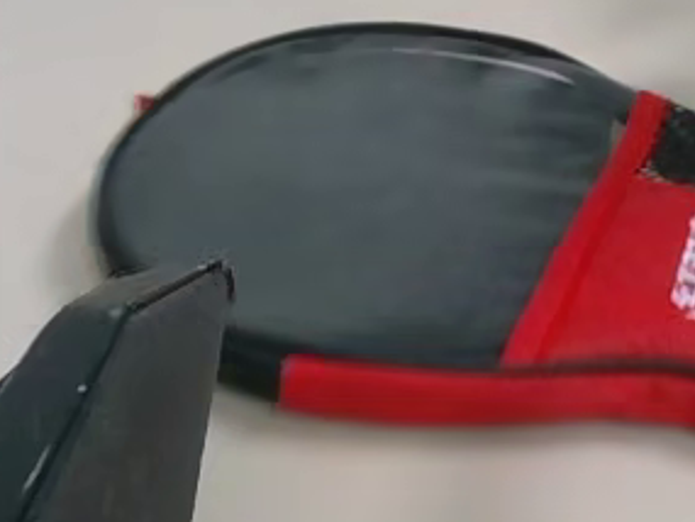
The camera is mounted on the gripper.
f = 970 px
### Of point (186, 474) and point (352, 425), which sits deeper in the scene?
point (352, 425)

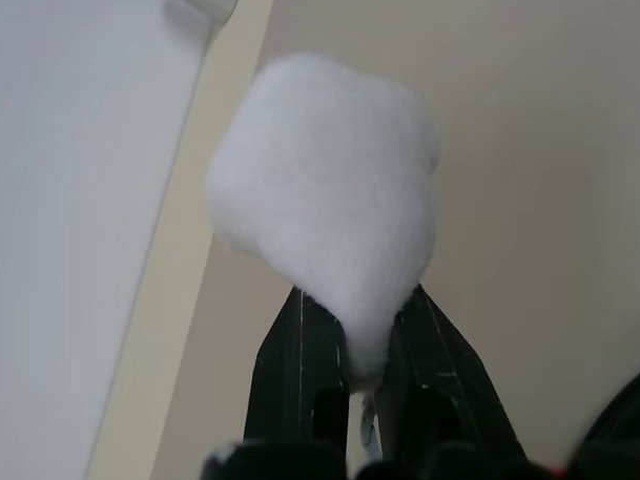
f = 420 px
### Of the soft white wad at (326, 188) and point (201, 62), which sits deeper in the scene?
point (201, 62)

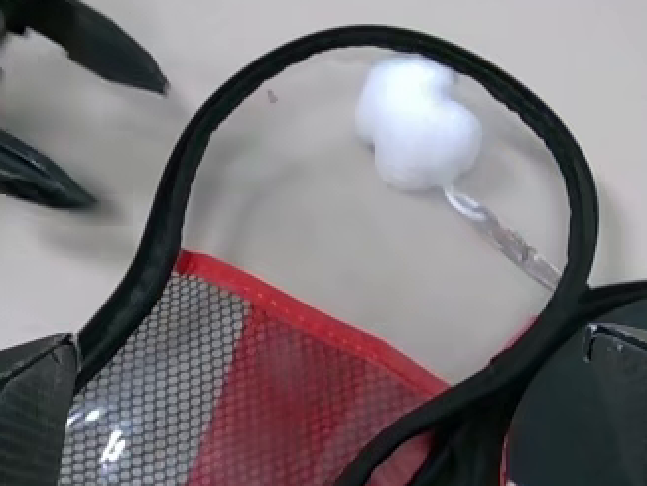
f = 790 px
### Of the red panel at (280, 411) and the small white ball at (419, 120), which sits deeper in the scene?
the small white ball

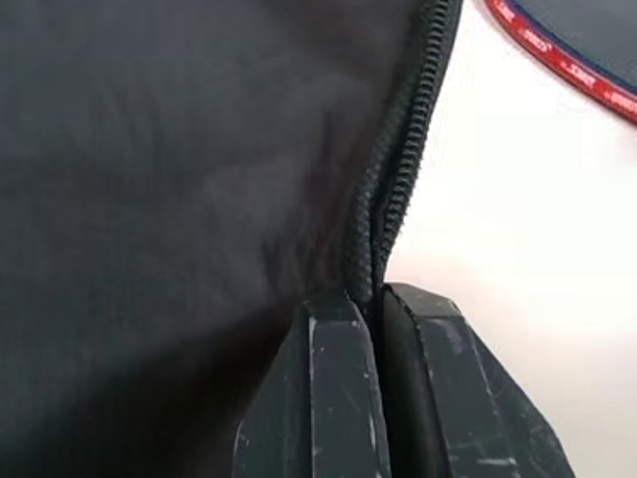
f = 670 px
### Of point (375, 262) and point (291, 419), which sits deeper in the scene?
point (375, 262)

